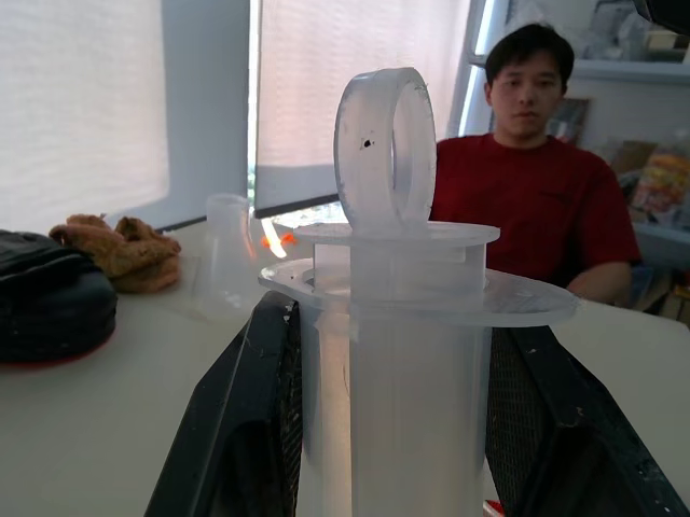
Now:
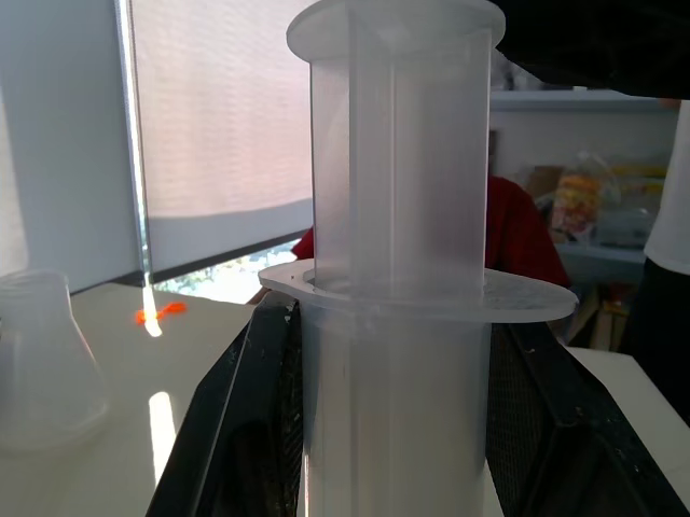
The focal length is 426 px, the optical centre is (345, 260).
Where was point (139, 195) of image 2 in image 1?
[252, 142]
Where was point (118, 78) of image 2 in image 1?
[245, 37]
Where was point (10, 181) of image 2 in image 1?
[163, 124]
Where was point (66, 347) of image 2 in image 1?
[243, 253]
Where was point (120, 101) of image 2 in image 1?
[245, 58]
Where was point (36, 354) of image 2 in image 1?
[227, 255]
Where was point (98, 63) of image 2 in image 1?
[232, 23]
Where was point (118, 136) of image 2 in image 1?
[241, 89]
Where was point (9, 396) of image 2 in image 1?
[209, 281]
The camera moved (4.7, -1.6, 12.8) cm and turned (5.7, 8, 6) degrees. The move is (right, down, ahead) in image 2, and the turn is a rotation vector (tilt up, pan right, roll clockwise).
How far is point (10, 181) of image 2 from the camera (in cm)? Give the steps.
Match in image 1: (163, 124)
Lens distortion: too large to triangulate
Depth ≈ 71.2 cm
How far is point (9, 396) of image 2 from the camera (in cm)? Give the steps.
Match in image 1: (209, 281)
Lens distortion: too large to triangulate
Depth ≈ 32.6 cm
